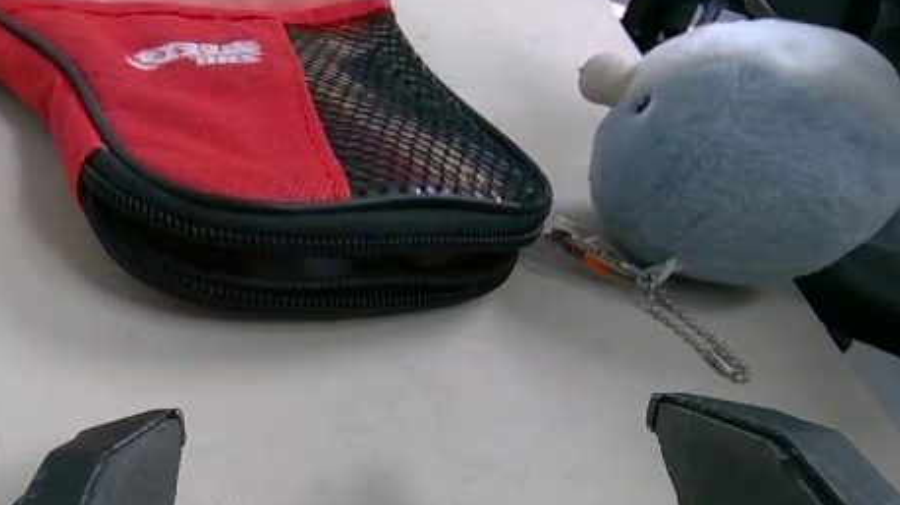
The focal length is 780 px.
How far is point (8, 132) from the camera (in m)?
0.186
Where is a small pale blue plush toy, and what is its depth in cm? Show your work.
Pixel: (761, 142)
Opposite edges: (761, 19), (789, 277)
Size in pixels = sqrt((789 - 761)^2 + (277 - 19)^2) = 260 px
Actual size: about 6.5 cm
Distance = focal length * actual size / size in pixels = 780 * 6.5 / 260 = 19.5 cm
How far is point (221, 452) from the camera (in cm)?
13.4
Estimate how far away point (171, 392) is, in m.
0.141
